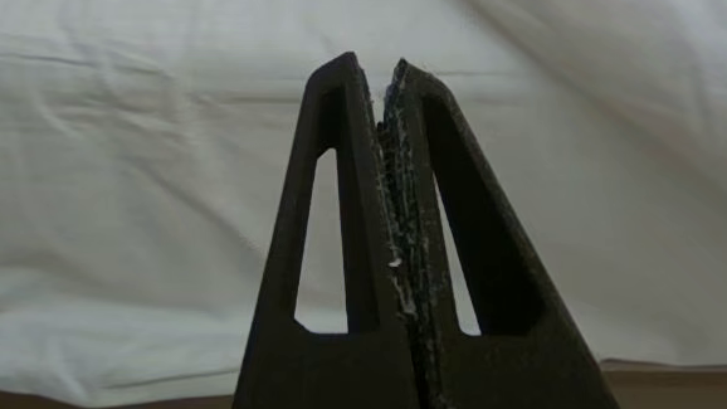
the point at (123, 152) distance to camera = 48 centimetres
the point at (126, 96) depth estimate = 45 centimetres
the point at (141, 337) distance to camera = 55 centimetres
farther one between the point at (486, 5) and the point at (42, 229) = the point at (42, 229)
the point at (669, 115) camera distance = 39 centimetres
measured depth of the point at (608, 108) = 44 centimetres
